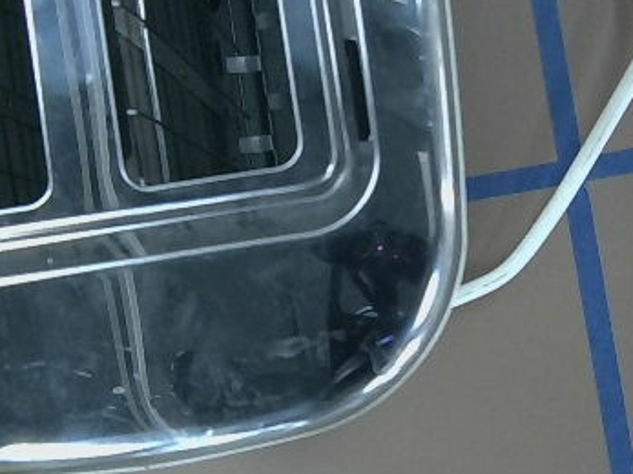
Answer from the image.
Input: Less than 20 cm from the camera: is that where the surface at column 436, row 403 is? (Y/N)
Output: N
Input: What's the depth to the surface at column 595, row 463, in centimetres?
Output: 33.5
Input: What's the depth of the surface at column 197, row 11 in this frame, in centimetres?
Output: 30.6
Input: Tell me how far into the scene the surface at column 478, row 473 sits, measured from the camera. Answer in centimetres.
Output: 34.1
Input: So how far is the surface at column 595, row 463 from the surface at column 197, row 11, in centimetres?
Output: 23.3
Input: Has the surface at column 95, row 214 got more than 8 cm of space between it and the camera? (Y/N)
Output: Y
